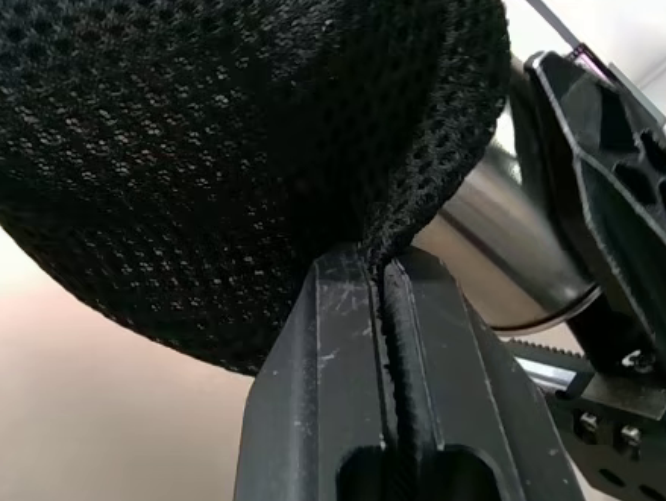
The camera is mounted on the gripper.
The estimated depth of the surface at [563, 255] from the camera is 10.8 centimetres.
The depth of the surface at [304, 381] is 6.3 centimetres.
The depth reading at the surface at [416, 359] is 6.6 centimetres.
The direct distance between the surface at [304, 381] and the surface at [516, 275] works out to 6.0 centimetres.
